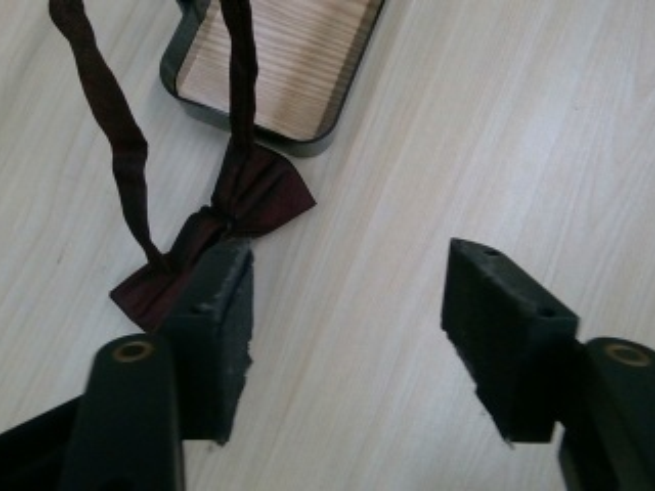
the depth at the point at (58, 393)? 24.1 cm
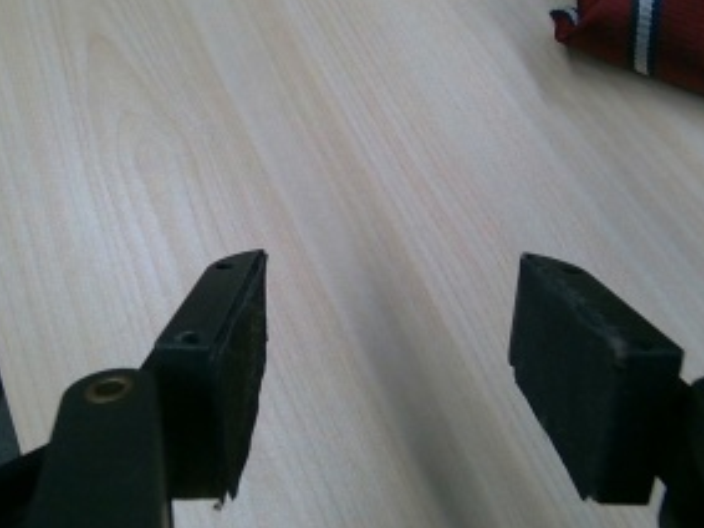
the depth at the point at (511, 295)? 16.2 cm
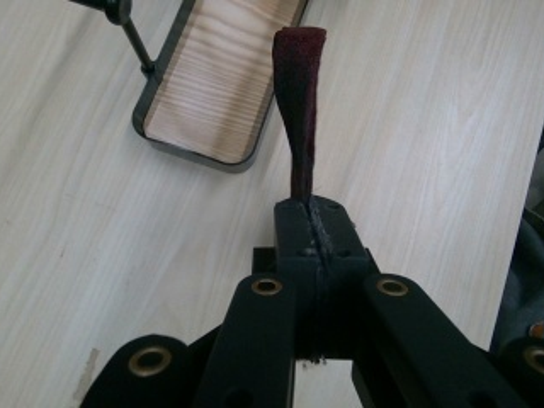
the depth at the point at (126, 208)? 29.9 cm
